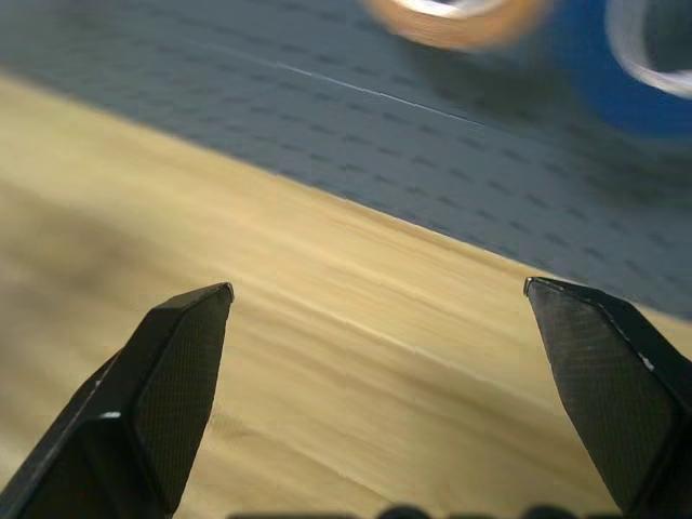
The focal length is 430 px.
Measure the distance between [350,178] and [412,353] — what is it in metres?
0.138

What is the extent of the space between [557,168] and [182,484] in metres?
0.255

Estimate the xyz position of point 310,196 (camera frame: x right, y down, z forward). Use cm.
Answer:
(-2.5, -5.2, 35.1)

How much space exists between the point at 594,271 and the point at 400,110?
0.173 m

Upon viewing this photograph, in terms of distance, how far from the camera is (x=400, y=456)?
0.240 m

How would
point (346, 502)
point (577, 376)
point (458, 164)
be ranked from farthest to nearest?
point (458, 164), point (346, 502), point (577, 376)

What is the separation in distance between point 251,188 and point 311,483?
0.228 m

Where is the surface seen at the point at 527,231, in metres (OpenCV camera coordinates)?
(0.129, -0.020, 0.294)

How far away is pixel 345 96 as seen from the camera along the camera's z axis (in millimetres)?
280

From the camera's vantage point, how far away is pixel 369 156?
30.6 cm

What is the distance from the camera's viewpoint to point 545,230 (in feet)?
0.943

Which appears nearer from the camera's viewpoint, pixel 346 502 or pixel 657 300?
pixel 346 502

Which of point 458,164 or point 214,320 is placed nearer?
point 214,320

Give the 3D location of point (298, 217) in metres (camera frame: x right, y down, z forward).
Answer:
(-0.034, -0.034, 0.340)

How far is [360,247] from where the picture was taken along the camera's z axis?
32.6cm

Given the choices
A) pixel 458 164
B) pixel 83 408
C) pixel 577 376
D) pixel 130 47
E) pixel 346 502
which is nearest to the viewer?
pixel 83 408

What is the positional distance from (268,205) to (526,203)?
0.193m

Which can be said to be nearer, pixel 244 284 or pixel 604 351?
pixel 604 351

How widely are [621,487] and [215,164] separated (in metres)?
0.357

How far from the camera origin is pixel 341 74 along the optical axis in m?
0.269

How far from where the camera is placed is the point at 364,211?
34.5 centimetres

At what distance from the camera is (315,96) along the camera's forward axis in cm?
29.0

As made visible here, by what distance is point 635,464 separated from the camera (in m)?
0.066
